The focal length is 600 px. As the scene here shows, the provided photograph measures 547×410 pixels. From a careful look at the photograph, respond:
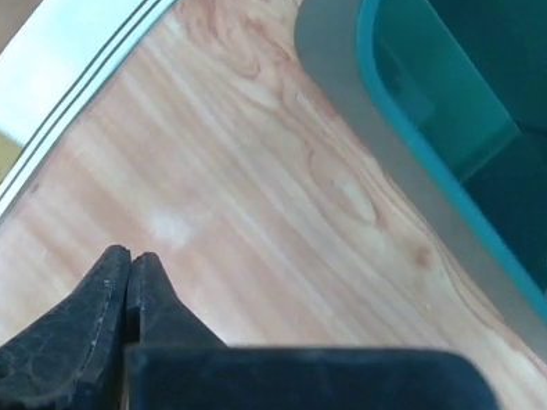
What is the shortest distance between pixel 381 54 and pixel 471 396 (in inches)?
8.98

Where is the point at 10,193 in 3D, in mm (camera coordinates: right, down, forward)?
(-103, -4, 220)

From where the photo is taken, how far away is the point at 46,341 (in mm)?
83

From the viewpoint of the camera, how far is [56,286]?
0.781 ft

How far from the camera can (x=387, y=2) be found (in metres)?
0.24

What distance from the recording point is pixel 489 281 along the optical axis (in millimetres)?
259

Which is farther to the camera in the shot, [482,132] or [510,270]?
[482,132]

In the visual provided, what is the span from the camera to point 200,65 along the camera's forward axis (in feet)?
0.76

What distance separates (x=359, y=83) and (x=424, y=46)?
96 millimetres

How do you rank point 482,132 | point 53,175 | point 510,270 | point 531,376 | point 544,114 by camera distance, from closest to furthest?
1. point 510,270
2. point 53,175
3. point 544,114
4. point 482,132
5. point 531,376

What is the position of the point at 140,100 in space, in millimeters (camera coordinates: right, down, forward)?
(-52, -41, 228)

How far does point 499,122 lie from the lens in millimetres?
273

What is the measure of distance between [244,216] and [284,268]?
0.101ft

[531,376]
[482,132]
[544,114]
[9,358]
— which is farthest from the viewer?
[531,376]

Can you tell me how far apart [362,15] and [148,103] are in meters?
0.10

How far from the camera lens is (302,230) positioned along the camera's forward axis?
265 mm

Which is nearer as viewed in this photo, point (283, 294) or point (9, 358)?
point (9, 358)

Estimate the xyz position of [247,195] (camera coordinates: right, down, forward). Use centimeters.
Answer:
(-1.2, -0.4, 25.3)

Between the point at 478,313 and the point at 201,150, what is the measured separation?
157 mm

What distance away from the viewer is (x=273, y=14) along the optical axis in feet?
0.77

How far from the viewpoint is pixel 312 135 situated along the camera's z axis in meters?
0.25

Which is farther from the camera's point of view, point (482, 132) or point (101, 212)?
point (482, 132)

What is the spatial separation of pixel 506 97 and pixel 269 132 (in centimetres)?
9.8
